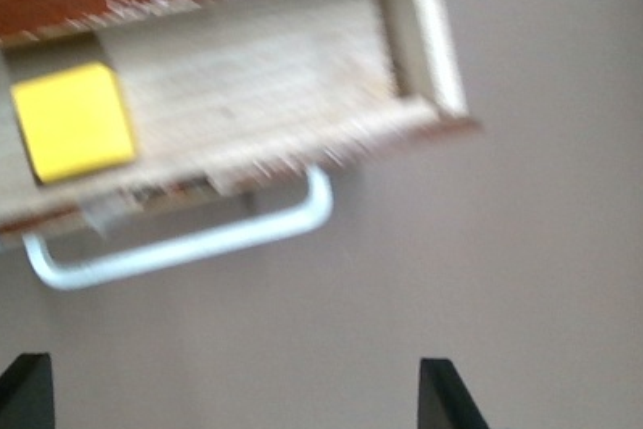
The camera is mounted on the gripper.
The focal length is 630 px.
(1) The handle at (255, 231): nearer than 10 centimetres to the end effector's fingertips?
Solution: no
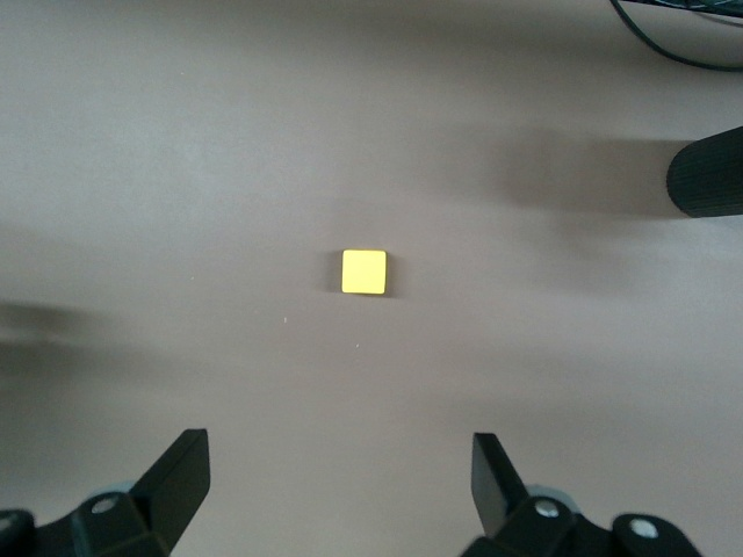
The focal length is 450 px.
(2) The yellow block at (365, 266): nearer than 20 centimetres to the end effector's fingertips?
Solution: no
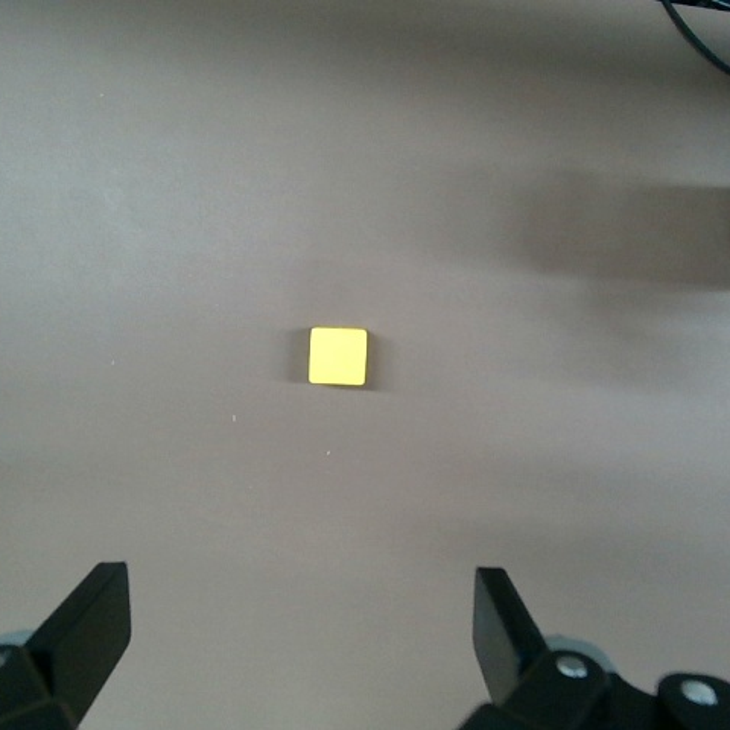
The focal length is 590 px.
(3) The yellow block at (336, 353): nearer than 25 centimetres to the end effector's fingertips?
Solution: no
